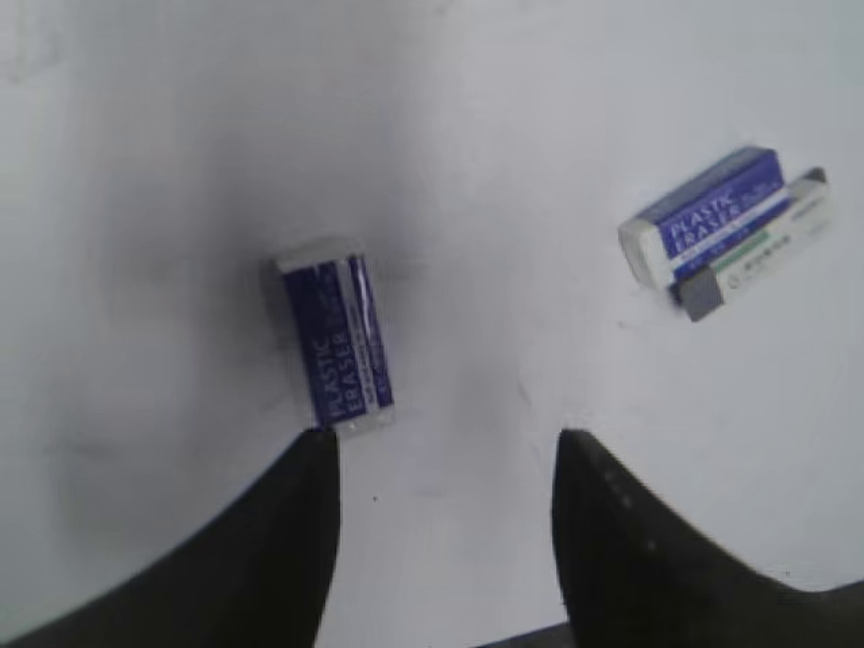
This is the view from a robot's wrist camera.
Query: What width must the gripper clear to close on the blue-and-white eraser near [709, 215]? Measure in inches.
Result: Looks like 0.9 inches.
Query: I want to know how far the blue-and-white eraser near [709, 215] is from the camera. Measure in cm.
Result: I'd say 18.7 centimetres.
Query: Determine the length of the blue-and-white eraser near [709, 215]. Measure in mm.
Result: close to 50 millimetres
